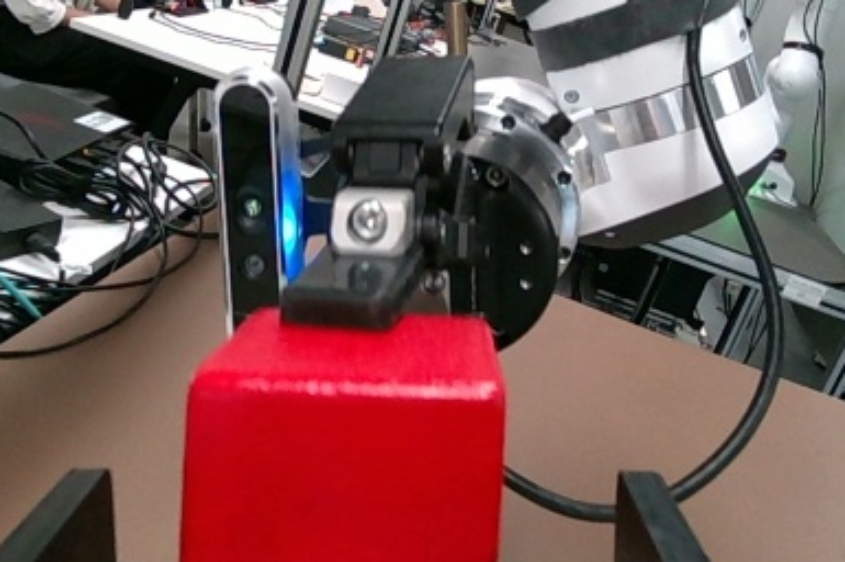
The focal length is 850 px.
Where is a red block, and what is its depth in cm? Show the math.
Location: (343, 448)
Endpoints: (183, 493), (498, 504)
Size in pixels = sqrt((498 - 183)^2 + (504 - 493)^2) = 315 px
Physical size: about 6.2 cm
Depth = focal length * physical size / size in pixels = 850 * 6.2 / 315 = 16.7 cm
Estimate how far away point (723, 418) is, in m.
1.066
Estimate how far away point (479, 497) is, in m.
0.165
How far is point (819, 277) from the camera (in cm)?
193.5
